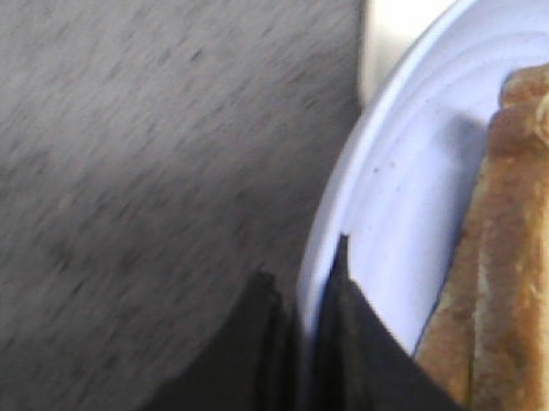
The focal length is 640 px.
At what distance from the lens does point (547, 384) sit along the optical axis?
0.136 metres

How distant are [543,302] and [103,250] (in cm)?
15.0

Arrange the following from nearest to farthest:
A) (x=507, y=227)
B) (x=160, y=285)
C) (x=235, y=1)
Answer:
(x=507, y=227) < (x=160, y=285) < (x=235, y=1)

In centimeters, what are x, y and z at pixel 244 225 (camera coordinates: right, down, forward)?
(-1.1, 0.8, 25.3)

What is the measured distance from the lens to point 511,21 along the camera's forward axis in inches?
6.93

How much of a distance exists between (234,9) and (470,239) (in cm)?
15.0

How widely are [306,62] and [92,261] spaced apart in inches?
4.84

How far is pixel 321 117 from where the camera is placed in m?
0.276

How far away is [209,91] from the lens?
0.261 metres

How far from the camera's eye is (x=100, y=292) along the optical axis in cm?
23.0

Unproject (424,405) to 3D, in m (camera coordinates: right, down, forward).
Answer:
(0.018, 0.024, 0.078)

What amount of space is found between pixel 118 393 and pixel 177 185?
7.6 cm

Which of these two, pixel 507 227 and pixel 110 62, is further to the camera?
pixel 110 62

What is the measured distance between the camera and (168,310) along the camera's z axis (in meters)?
0.236

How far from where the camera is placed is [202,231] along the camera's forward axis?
0.810ft

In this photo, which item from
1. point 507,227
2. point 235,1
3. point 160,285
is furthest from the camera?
point 235,1

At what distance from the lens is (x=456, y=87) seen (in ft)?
0.600

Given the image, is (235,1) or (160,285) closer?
(160,285)

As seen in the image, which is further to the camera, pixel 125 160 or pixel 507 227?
pixel 125 160

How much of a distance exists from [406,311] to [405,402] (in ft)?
0.342

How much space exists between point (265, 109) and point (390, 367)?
0.192 metres

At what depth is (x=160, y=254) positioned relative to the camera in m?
0.240

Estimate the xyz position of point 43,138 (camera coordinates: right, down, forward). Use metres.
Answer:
(-0.082, -0.024, 0.235)
